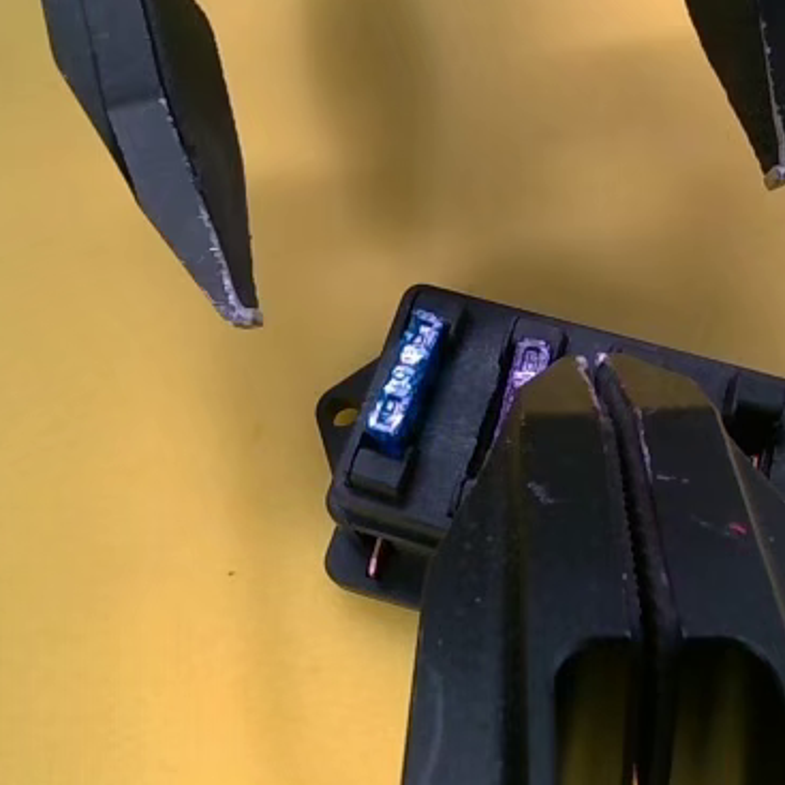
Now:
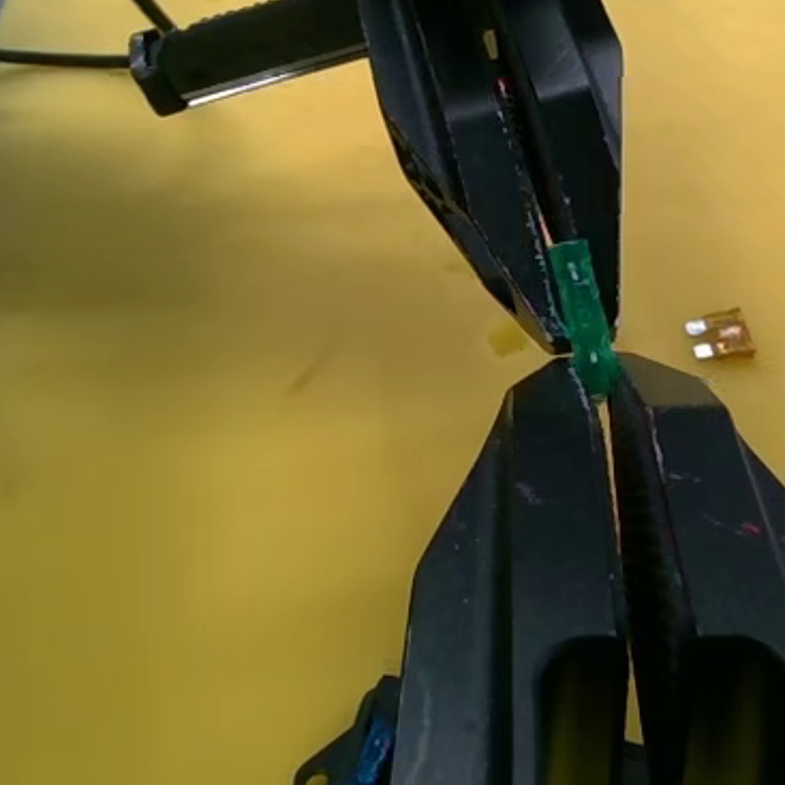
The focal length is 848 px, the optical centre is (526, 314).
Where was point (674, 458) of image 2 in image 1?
on the gripper
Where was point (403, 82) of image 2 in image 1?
moved
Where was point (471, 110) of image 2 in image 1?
moved
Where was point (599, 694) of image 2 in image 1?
on the gripper
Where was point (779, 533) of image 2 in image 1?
on the gripper
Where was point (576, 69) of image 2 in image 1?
moved
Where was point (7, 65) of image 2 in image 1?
out of view
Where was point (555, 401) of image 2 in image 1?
on the gripper
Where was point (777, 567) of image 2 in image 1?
on the gripper
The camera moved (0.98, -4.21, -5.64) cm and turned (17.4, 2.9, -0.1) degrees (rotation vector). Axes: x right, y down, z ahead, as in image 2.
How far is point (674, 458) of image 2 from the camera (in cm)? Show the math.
In image 1: it moves with the camera, so can't triangulate
Estimated depth ≈ 7.4 cm
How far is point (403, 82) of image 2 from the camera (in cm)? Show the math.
In image 1: it moved, so can't triangulate
Estimated depth ≈ 12.6 cm
